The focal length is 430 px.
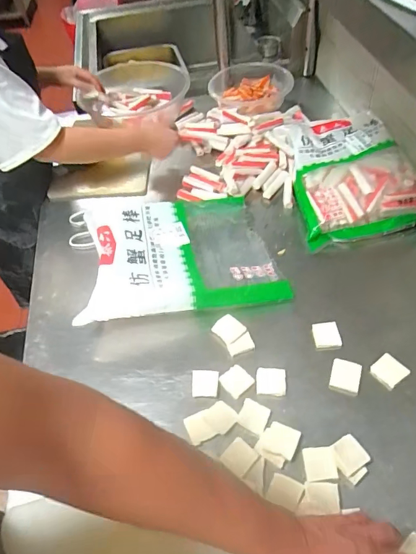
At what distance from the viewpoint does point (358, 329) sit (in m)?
0.720

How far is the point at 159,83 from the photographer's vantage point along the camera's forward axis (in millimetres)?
1301

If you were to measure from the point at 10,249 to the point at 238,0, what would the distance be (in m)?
1.192

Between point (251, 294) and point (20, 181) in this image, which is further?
point (20, 181)

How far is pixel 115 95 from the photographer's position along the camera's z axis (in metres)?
1.225

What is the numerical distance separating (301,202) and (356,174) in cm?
12.6

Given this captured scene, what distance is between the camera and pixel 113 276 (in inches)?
29.22

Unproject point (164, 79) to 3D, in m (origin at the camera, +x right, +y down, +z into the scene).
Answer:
(-0.132, -0.600, 1.294)

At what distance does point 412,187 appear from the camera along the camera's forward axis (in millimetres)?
828

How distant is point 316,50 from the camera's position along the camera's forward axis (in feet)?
4.498

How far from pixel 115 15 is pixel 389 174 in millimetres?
1566

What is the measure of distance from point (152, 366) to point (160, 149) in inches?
19.85

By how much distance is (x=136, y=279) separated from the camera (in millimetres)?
749

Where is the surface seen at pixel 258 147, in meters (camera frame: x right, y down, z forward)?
(0.124, -0.320, 1.052)

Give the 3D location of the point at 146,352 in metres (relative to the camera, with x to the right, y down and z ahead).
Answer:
(-0.108, 0.133, 0.748)

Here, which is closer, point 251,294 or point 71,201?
point 251,294

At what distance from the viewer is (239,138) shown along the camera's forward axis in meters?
1.090

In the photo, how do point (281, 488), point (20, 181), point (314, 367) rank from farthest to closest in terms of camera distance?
1. point (20, 181)
2. point (314, 367)
3. point (281, 488)

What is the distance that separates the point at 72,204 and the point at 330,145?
61.6cm

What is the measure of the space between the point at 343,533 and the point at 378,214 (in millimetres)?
577

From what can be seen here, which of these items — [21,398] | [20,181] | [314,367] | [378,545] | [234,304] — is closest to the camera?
[21,398]

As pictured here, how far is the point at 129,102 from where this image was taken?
1234 millimetres

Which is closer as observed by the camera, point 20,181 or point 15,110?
point 15,110
